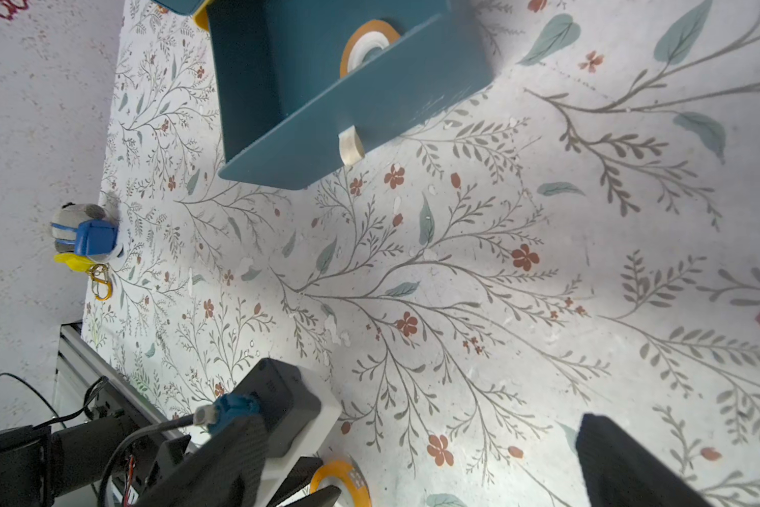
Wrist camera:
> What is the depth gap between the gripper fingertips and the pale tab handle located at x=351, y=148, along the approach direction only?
15.5 centimetres more.
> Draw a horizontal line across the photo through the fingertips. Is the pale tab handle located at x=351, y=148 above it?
Yes.
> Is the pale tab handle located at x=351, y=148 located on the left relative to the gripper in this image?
Yes.
